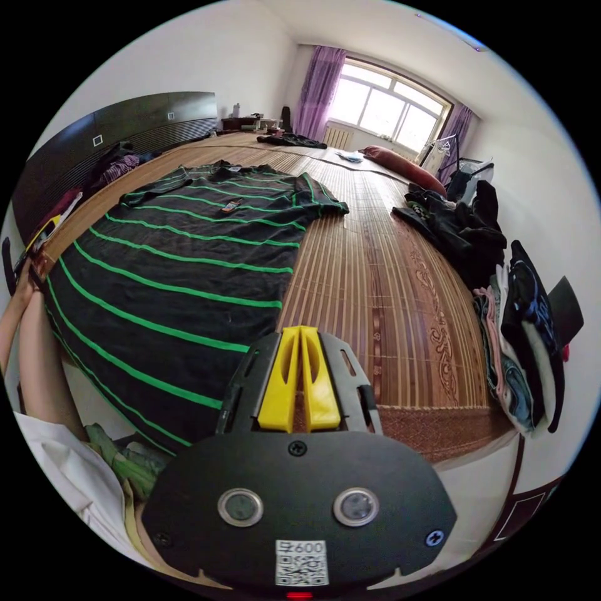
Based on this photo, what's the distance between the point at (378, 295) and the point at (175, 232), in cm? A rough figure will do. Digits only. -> 48
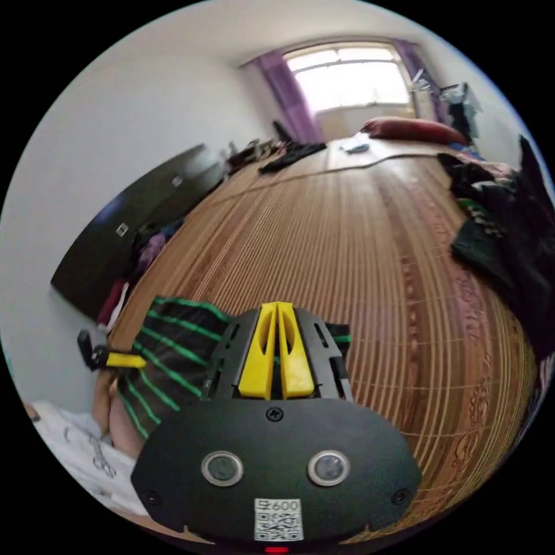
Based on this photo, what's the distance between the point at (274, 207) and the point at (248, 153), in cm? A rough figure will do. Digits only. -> 241
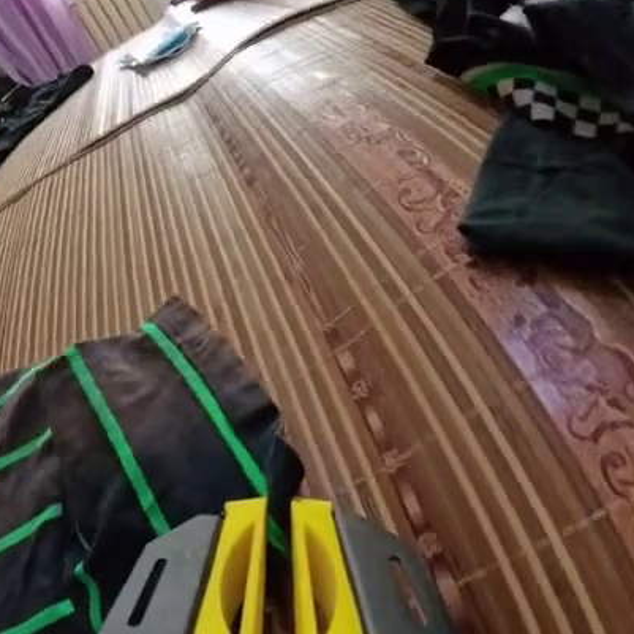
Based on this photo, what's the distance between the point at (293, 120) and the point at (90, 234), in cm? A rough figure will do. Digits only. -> 29
